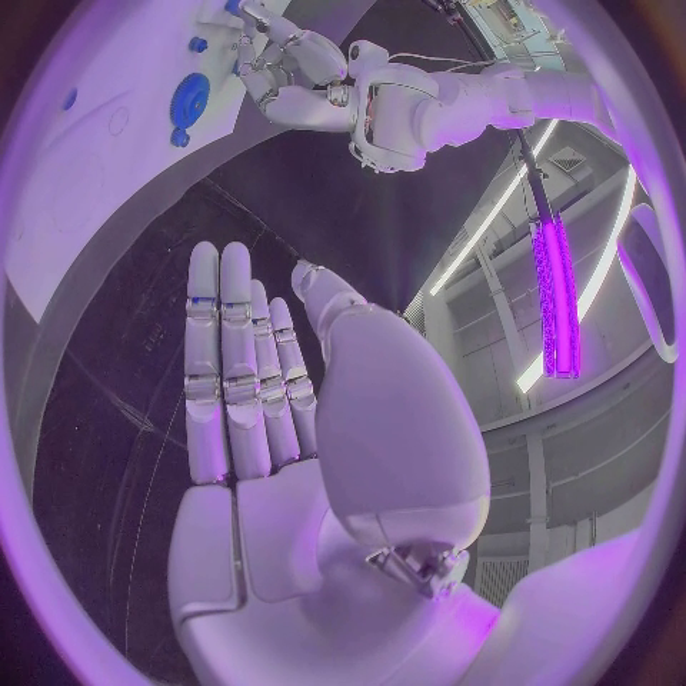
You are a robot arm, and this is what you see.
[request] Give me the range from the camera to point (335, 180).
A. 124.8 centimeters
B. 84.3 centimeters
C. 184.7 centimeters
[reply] B
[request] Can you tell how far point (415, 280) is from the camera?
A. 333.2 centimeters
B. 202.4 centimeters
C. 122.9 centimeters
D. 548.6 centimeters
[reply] C
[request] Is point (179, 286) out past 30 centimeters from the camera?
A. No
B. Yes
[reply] B
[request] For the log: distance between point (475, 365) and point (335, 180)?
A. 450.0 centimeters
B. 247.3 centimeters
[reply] B
